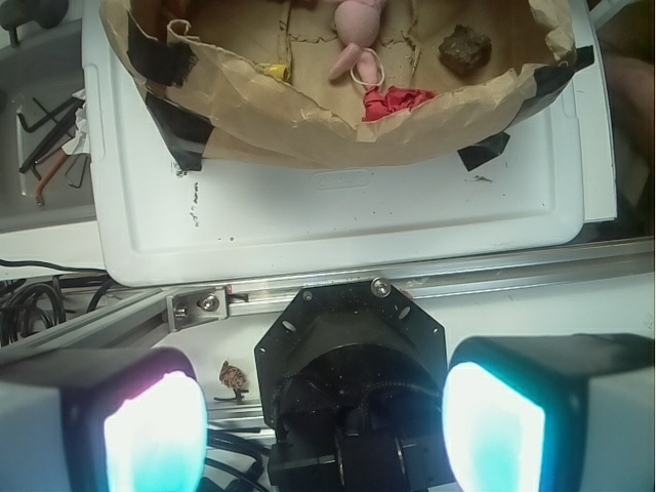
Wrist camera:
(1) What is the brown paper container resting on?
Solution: It is resting on a white plastic lid or tray with rounded corners.
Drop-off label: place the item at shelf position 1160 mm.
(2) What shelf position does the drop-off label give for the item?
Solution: The label gives a shelf position of 1160 mm.
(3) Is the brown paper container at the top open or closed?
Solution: Open at the top
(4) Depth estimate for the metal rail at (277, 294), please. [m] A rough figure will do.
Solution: 0.28 m
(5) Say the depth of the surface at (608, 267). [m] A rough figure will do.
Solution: 0.27 m
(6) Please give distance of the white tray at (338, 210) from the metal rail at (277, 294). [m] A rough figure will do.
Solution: 0.08 m
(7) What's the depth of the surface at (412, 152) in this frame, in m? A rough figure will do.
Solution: 0.16 m
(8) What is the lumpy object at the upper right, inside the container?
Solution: It is a rough, dark brown lump that looks like a rock.
